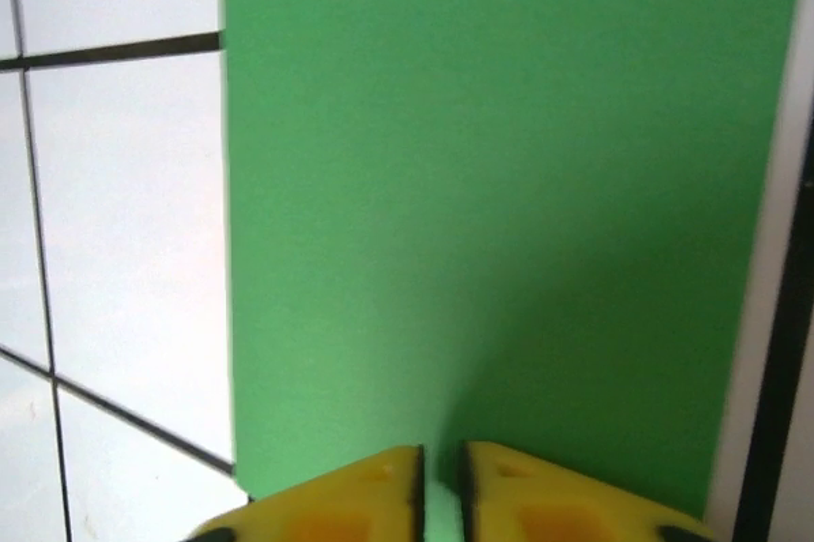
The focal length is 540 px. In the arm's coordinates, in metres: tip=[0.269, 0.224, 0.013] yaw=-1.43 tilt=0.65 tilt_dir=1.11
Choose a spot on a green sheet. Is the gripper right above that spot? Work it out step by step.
Green sheet: at (497, 146)
Going straight down, the gripper lands at: (454, 464)
Offset right in the picture ≈ 0.011 m
Offset up in the picture ≈ 0.055 m
Picture right, in the arm's axes = (cos(yaw), sin(yaw)) = (cos(-1.43), sin(-1.43)) = (0.140, -0.990)
Picture up, in the arm's axes = (-sin(yaw), cos(yaw)) = (0.990, 0.140)
Move = offset right · picture right + offset up · picture up = 0.011 · (0.140, -0.990) + 0.055 · (0.990, 0.140) = (0.056, -0.003) m
Goal = tip + move = (0.269, 0.224) + (0.056, -0.003) = (0.325, 0.221) m
Distance to move = √(0.056² + (-0.003)²) = 0.056 m
Lined up (within 0.02 m)? 0.056 ≥ 0.02, so no
